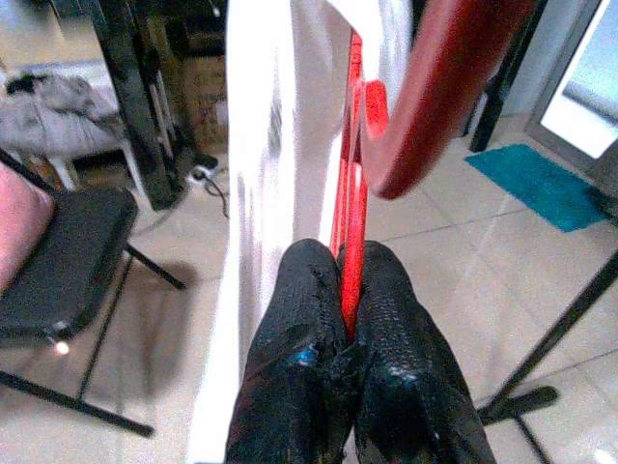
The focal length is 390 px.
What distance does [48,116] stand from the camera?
3.522ft

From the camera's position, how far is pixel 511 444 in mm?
794

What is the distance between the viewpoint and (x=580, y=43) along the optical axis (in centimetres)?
139.4

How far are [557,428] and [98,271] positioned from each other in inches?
38.77

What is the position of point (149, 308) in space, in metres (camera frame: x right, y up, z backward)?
(-0.422, -0.207, -1.006)

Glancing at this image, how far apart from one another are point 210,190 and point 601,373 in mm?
1201

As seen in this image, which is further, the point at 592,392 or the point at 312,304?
the point at 592,392

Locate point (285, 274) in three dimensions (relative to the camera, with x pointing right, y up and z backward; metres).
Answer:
(-0.005, -0.009, -0.078)

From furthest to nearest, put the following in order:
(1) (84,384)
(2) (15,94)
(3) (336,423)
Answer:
(2) (15,94) > (1) (84,384) > (3) (336,423)

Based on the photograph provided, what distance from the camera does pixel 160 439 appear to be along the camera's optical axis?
79.9 centimetres

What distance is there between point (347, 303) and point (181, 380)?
920 millimetres

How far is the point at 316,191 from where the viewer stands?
0.15 metres

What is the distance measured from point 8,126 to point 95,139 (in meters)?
0.21

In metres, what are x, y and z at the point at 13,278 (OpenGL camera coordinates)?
(-0.532, -0.088, -0.684)

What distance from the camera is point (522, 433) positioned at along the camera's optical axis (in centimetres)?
80.8

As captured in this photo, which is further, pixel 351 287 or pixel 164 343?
pixel 164 343

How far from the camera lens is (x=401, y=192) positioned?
0.06m

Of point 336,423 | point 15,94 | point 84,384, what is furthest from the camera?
point 15,94

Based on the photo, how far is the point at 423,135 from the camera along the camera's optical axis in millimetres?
57

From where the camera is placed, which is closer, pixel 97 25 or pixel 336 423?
pixel 336 423

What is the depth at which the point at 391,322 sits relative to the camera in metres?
0.06
